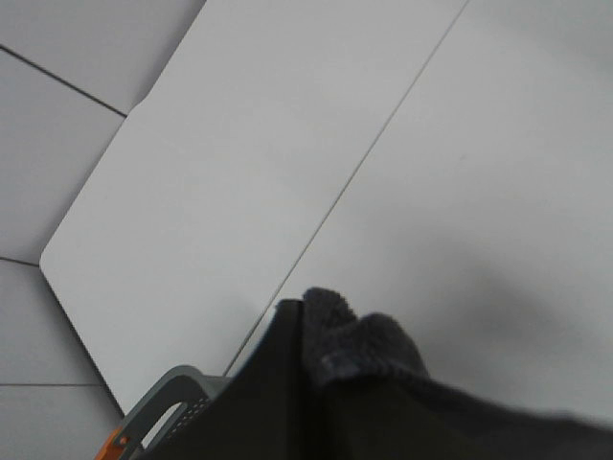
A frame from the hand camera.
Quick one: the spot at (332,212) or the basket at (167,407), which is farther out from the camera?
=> The spot at (332,212)
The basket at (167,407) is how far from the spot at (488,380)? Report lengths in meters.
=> Roughly 0.348 meters
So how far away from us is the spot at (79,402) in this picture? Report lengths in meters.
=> Roughly 0.841 meters
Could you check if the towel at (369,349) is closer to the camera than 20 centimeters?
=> Yep
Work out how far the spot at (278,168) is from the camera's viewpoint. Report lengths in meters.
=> Roughly 0.765 meters
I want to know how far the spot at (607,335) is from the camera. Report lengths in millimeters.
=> Roughly 465 millimeters
